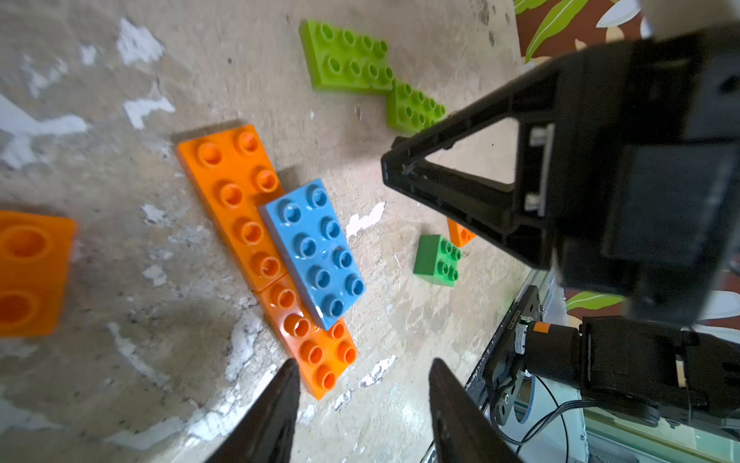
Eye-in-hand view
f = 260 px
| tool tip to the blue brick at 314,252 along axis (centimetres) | 4.2 |
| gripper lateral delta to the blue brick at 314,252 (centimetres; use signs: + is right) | -2.5 |
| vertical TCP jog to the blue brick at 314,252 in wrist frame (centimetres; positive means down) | -2.3 |
